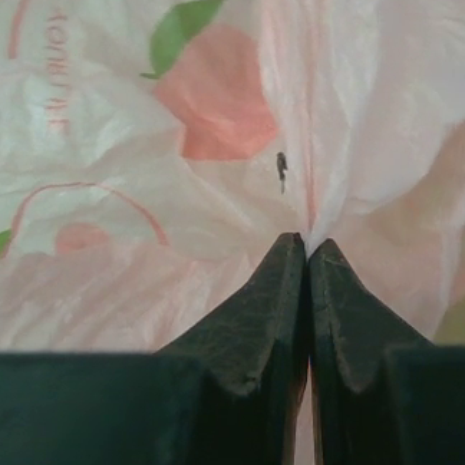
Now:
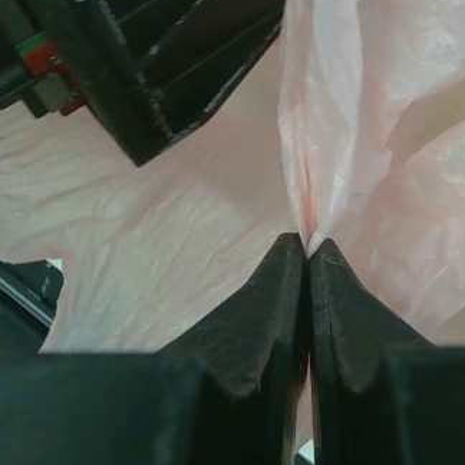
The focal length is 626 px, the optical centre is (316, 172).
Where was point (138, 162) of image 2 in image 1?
moved
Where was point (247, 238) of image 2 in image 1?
out of view
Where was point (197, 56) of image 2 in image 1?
moved
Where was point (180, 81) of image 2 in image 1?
moved
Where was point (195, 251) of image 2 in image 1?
out of view
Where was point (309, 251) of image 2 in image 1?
on the gripper
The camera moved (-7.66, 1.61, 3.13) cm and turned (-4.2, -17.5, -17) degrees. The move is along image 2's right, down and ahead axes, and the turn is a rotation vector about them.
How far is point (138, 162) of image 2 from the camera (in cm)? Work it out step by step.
Match in image 1: it moved, so can't triangulate
Depth by eye: about 14.6 cm
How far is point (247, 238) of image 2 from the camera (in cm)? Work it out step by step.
Match in image 1: out of view, so can't triangulate
Depth by eye: about 25.9 cm
